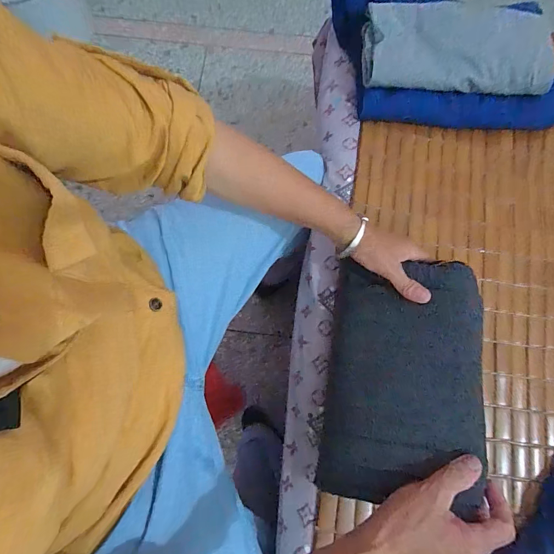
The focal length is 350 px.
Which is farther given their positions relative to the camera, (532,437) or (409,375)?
(532,437)

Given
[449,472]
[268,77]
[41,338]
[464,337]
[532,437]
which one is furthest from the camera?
[268,77]

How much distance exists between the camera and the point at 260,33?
3.784 feet

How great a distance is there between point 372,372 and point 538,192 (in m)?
0.37

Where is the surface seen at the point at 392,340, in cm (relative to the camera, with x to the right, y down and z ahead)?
(14.0, 7.6, 42.5)

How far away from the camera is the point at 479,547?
29.0 centimetres

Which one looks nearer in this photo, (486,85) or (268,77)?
(486,85)

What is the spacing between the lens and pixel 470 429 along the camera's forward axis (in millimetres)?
348

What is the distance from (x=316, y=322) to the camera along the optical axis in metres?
0.48

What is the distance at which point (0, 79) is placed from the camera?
17.9cm

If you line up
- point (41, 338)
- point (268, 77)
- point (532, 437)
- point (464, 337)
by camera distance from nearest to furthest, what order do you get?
point (41, 338) → point (464, 337) → point (532, 437) → point (268, 77)

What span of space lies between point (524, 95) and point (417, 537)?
58.4 centimetres

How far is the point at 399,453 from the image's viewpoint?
0.36 metres

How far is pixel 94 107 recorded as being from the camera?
0.758 ft

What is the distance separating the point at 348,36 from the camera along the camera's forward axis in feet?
1.75

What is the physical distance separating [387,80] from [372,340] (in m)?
0.36

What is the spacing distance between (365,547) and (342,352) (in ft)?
0.67

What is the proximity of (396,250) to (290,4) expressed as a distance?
118.9 centimetres

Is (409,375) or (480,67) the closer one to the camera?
(409,375)

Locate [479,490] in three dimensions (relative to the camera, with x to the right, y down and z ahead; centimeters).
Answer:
(19.2, 20.2, 33.3)

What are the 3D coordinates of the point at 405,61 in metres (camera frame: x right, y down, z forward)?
(0.183, -0.307, 0.493)

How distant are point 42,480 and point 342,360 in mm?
333

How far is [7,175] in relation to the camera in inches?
7.07
